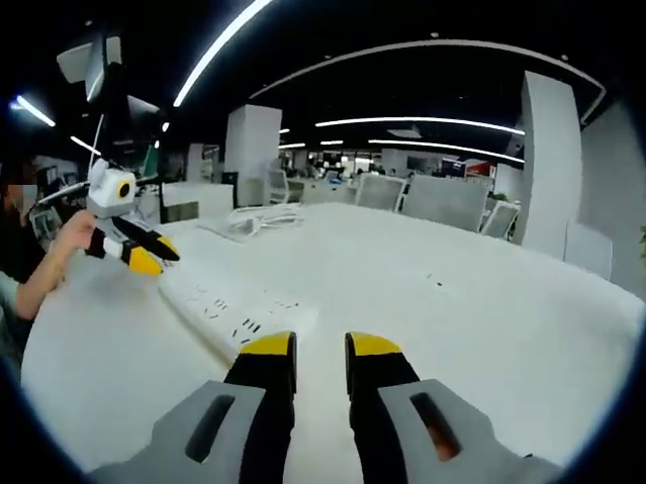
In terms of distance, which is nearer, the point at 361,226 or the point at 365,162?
the point at 361,226

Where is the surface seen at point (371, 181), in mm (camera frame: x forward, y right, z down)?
(1718, 407, -509)

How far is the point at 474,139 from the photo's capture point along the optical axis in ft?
10.88

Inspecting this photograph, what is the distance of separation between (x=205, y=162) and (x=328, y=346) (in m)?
5.97

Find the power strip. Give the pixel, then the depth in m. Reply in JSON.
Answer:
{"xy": [227, 308], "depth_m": 0.190}

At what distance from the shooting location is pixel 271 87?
325.5cm

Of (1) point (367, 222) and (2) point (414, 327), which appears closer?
(2) point (414, 327)

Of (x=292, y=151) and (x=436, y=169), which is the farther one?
(x=292, y=151)

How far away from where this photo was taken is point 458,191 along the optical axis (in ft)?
2.78

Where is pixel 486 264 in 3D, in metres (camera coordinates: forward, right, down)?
(0.394, 0.385, 0.053)

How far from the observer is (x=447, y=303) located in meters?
0.25

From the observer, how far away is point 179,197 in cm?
171.7

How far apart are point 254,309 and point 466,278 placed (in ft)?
1.17

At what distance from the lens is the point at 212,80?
280.2cm

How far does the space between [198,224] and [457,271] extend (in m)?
0.67

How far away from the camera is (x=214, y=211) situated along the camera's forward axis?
6.505 feet

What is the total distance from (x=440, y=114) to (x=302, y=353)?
4687mm

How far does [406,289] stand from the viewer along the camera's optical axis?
291 mm
